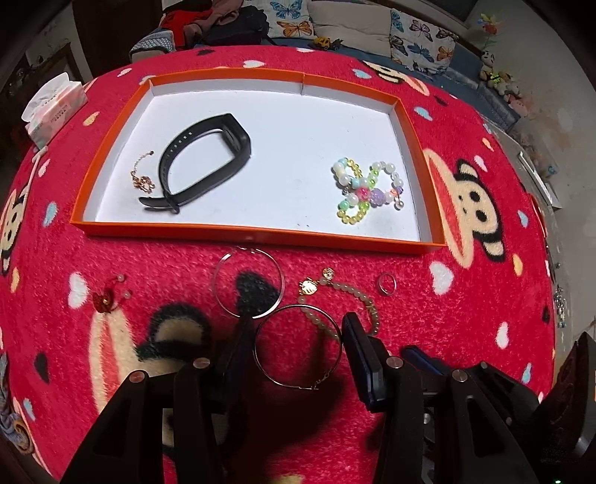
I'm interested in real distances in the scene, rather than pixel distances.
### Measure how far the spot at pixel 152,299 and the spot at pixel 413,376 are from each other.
16.0 centimeters

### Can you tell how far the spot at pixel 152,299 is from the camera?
13.6 centimeters

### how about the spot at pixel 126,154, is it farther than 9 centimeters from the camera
yes

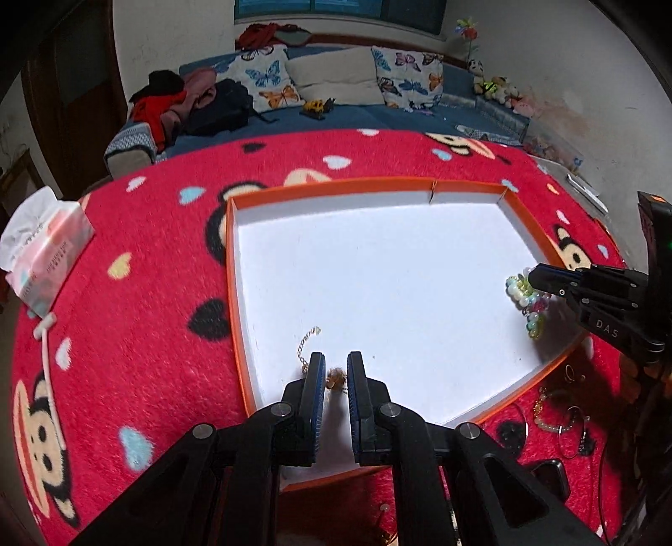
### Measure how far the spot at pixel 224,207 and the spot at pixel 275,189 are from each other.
6.9 centimeters

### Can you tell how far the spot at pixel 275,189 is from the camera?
18.1 centimeters

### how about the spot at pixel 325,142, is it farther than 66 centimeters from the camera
no

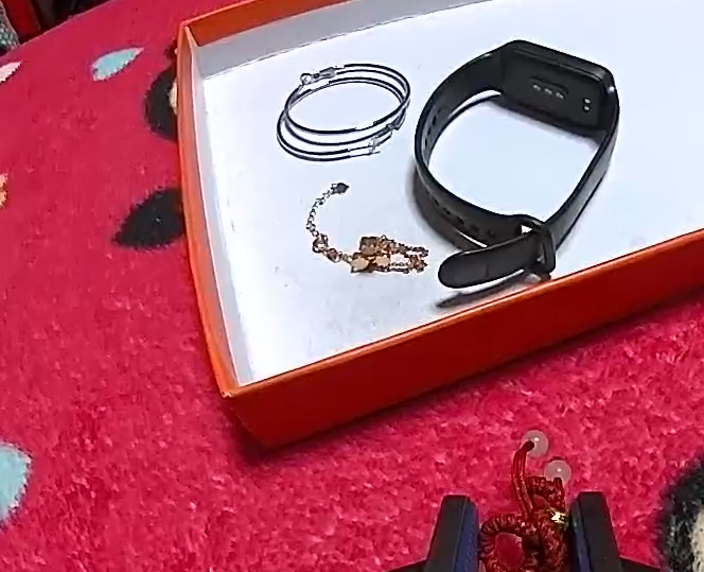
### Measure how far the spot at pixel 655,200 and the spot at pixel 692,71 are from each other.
8.4 centimeters

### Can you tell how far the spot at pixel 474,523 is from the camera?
11.5 centimeters

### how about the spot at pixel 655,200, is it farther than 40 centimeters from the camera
no

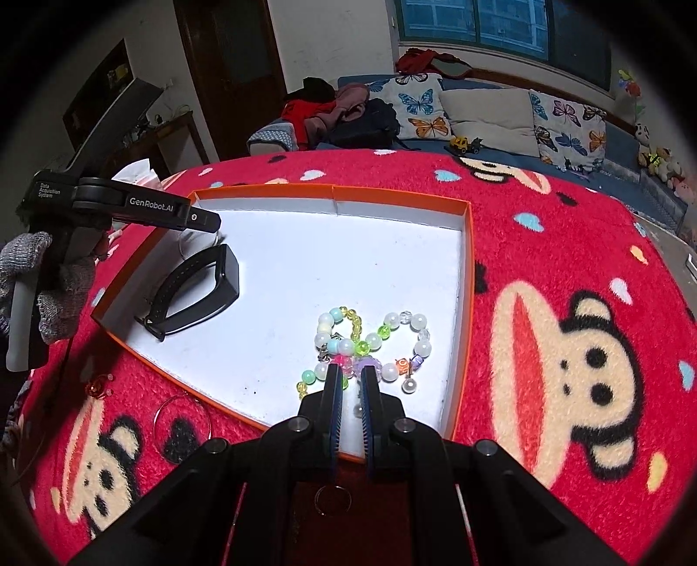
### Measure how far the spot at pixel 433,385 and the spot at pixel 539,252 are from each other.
15.3 centimeters

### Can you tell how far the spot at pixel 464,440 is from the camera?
11.7 centimeters

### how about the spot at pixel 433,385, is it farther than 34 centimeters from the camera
no

